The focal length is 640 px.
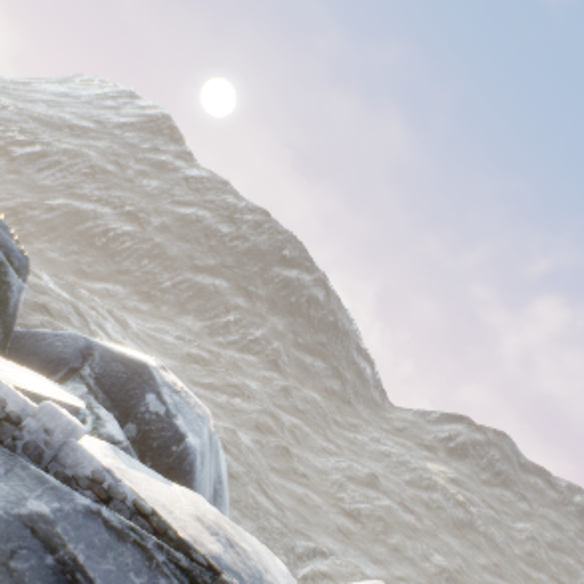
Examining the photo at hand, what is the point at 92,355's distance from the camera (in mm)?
20523

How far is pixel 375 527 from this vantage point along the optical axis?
180 feet

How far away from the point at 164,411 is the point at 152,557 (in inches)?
436

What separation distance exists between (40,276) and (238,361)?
3632 cm

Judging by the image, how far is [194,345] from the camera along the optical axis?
71.7m

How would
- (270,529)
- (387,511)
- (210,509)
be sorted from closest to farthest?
(210,509)
(270,529)
(387,511)

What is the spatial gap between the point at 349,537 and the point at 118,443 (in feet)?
126

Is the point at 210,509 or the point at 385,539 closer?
the point at 210,509

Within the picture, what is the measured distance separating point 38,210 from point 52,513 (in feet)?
261

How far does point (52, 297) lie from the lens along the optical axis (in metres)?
41.5

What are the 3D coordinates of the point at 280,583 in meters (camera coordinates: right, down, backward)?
(-0.31, 7.55, -15.44)

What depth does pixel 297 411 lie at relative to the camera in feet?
246

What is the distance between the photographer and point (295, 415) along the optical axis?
241 feet

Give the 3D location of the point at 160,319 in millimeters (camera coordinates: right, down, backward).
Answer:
(-15973, 3947, -77464)

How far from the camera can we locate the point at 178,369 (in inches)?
2433

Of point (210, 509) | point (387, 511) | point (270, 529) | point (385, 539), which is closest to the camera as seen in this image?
point (210, 509)

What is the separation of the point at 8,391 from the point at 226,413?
159 ft

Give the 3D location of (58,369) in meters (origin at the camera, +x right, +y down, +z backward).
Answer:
(-7.44, 2.60, -20.09)

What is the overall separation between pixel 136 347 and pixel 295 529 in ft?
78.6

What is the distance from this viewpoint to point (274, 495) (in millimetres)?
45968

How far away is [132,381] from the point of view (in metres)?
20.1
